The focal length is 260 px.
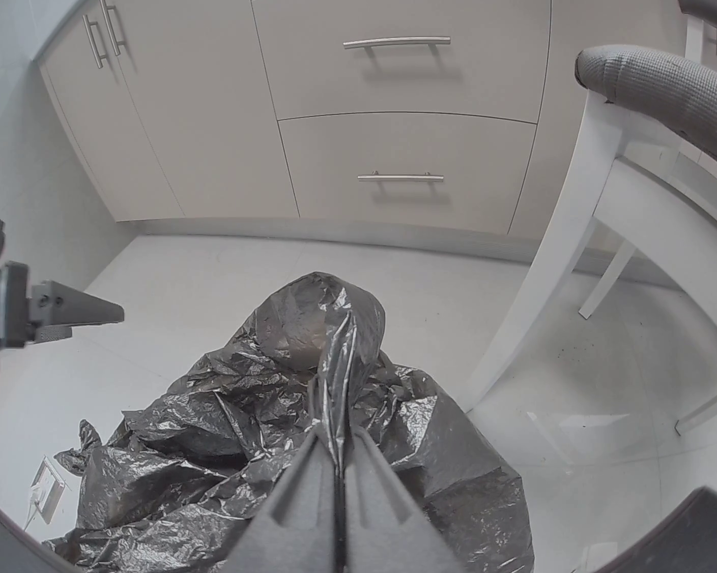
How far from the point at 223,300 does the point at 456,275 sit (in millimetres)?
549

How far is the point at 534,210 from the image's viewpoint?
451 mm

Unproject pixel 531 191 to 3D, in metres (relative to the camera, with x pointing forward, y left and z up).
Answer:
(0.428, -0.322, 0.174)

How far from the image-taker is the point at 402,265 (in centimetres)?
62.3

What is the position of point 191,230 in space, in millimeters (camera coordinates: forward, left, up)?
(785, 565, 194)

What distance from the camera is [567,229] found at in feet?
0.497

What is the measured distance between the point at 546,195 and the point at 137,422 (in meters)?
0.640

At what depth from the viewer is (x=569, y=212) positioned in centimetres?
14.5

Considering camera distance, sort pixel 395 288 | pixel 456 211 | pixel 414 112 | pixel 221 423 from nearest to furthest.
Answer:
pixel 221 423, pixel 414 112, pixel 456 211, pixel 395 288

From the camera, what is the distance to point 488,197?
46.0 cm

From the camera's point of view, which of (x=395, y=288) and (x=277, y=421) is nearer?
(x=277, y=421)

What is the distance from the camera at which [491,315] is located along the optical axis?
0.509 metres

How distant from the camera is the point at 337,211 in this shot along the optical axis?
55.8cm

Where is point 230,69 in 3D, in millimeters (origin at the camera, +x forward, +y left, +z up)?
(359, 223, 394)

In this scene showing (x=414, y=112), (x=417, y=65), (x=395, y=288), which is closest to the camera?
(x=417, y=65)

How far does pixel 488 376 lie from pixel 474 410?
132mm

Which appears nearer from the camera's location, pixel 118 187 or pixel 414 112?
pixel 414 112

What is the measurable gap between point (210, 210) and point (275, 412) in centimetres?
64.1

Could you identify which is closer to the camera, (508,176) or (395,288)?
(508,176)

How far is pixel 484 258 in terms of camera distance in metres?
0.625

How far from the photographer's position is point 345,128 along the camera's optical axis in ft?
1.387

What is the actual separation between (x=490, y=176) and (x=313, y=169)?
1.096 ft

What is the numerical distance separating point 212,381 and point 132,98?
699 millimetres
